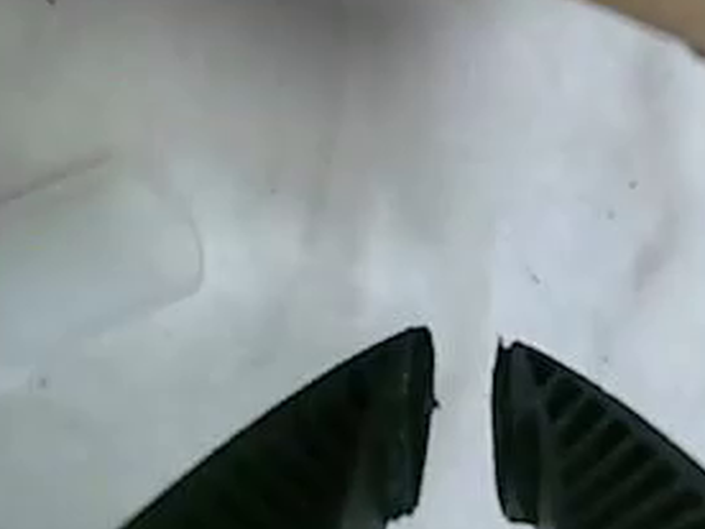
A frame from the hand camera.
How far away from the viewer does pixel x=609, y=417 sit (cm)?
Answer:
Its depth is about 12.2 cm.
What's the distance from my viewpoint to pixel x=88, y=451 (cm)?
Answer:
About 17.1 cm.
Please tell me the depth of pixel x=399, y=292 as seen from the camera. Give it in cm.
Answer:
Its depth is about 15.2 cm.
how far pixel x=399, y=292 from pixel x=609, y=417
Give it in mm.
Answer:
Just about 39 mm.
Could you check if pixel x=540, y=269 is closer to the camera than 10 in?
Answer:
Yep
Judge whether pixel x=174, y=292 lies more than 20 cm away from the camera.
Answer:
Nope
